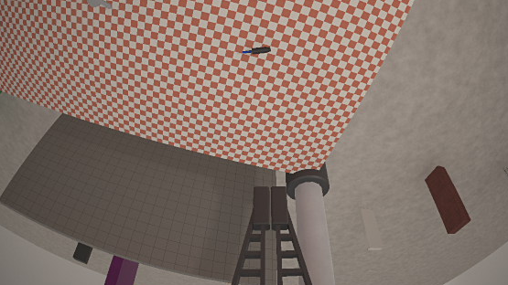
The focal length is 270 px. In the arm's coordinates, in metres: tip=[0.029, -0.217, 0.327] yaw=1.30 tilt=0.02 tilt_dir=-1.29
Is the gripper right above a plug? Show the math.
Plug: at (258, 50)
Going straight down, the gripper lands at: (271, 25)
Error right in the image ≈ -0.019 m
Error up in the image ≈ -0.034 m
Image right, in the arm's axes = (cos(yaw), sin(yaw)) = (cos(1.30), sin(1.30)) = (0.267, 0.964)
Image up, in the arm's axes = (-sin(yaw), cos(yaw)) = (-0.964, 0.267)
Move = error right × image right + error up × image up = -0.019 × (0.267, 0.964) + (-0.034) × (-0.964, 0.267) = (0.028, -0.027) m
New position = tip + move = (0.029, -0.217) + (0.028, -0.027) = (0.057, -0.244) m
Length of the move = √(0.028² + (-0.027)²) = 0.039 m
Lined up (within 0.02 m)? 0.039 ≥ 0.02, so no
